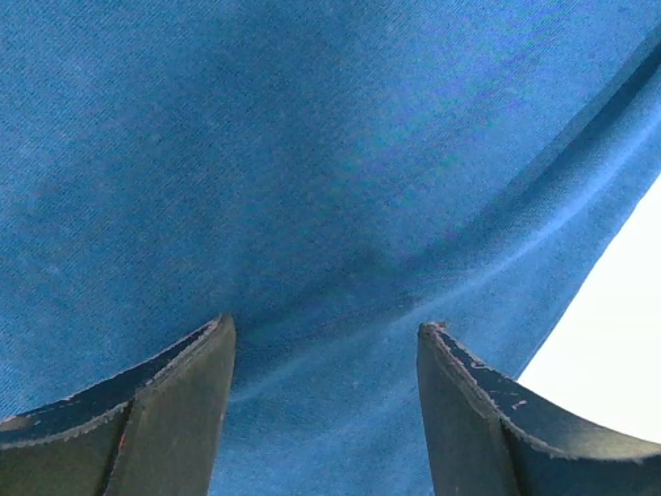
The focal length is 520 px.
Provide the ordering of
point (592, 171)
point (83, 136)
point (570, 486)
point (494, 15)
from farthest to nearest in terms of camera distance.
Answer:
point (592, 171) > point (494, 15) > point (83, 136) > point (570, 486)

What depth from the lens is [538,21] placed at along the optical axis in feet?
0.519

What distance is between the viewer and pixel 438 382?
0.118m

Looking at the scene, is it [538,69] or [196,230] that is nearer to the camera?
[196,230]

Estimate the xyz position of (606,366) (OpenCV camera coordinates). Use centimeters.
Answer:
(11.8, 5.0, 21.2)

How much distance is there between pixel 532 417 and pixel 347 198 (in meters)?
0.087

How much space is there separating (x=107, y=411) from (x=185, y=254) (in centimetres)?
6.4

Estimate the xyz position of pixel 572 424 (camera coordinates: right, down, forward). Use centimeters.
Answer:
(3.7, 2.7, 7.6)

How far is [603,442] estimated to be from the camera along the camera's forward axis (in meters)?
0.065

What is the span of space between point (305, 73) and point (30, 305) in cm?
9.5

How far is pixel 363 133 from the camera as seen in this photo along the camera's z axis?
0.149 meters

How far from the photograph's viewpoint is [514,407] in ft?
0.275

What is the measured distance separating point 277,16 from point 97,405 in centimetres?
10.4

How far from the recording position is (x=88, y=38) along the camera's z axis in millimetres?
125

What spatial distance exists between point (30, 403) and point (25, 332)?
0.84 inches

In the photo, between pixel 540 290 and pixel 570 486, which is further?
pixel 540 290

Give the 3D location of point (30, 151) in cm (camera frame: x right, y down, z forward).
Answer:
(-7.3, -2.3, 12.7)

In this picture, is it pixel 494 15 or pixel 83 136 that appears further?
pixel 494 15

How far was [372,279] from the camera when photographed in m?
0.162

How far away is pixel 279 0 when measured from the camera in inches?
5.34

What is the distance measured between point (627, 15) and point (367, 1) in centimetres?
9.2

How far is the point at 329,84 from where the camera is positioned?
0.144 m

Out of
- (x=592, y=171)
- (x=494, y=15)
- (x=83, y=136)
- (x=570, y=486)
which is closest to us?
(x=570, y=486)
